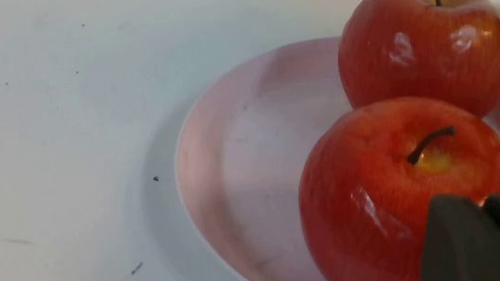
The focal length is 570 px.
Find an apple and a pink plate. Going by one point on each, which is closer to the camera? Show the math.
Apple: at (397, 152), depth: about 19.2 cm
Pink plate: at (250, 133), depth: about 29.7 cm
Depths: 19.2 < 29.7
Closer: apple
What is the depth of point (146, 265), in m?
0.243
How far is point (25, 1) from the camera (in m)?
0.390
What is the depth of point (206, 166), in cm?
27.6
